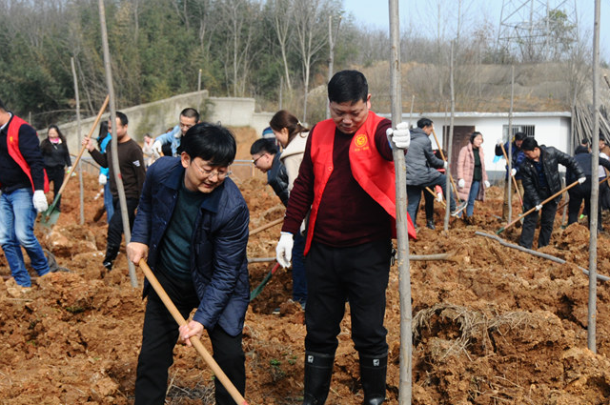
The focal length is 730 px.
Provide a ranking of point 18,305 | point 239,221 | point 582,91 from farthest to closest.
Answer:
1. point 582,91
2. point 18,305
3. point 239,221

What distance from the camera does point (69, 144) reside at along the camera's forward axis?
78.1 feet

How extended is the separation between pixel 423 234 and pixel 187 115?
11.7 feet

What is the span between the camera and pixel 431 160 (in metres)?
8.01

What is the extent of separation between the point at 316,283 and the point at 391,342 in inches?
50.3

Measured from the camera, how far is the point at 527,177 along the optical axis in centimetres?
845

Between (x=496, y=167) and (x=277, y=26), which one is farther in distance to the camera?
(x=277, y=26)

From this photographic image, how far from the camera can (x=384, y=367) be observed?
3.66m

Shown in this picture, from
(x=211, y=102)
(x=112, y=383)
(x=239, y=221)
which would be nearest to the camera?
(x=239, y=221)

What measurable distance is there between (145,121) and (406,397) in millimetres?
23125

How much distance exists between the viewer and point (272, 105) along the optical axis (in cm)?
2950

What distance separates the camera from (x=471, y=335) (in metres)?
4.20

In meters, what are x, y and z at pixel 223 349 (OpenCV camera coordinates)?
(-0.37, 0.67, 3.33)

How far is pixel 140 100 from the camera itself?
88.7ft

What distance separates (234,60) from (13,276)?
78.2ft

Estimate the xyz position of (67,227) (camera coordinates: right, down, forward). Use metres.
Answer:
(-3.00, 0.32, 9.38)

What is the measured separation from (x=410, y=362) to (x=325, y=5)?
2642cm

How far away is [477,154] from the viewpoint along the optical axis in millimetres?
12959

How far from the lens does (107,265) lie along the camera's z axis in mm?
6558

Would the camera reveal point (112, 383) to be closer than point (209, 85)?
Yes

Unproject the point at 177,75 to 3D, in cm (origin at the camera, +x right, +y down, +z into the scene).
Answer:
(-474, -474, 2769)

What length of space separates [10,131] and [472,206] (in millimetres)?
7547

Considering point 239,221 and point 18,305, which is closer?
point 239,221
